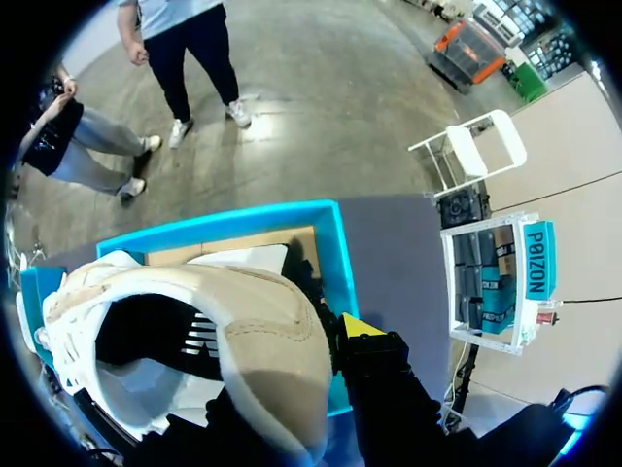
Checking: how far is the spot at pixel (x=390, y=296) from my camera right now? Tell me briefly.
Maybe 0.406 meters.
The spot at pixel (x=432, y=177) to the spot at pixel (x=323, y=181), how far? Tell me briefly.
Close to 0.968 meters.
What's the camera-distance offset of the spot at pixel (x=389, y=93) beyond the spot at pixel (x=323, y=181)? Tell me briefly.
Roughly 0.281 meters farther from the camera.
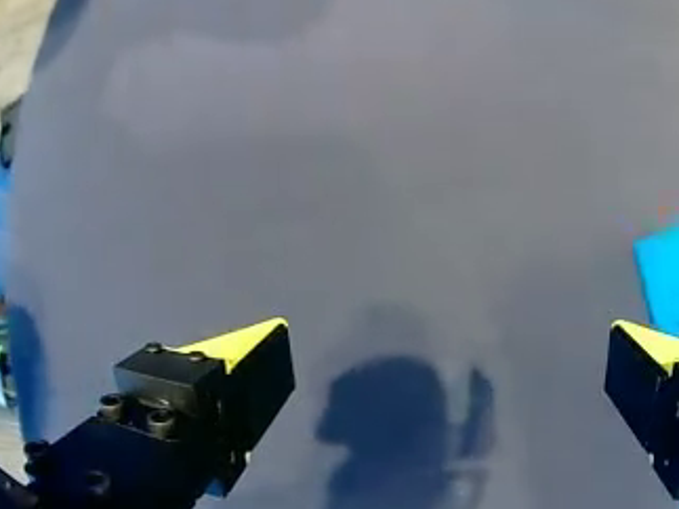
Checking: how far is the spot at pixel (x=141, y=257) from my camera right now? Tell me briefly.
Maybe 0.380 meters.
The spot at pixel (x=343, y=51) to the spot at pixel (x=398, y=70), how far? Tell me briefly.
Close to 0.058 meters.
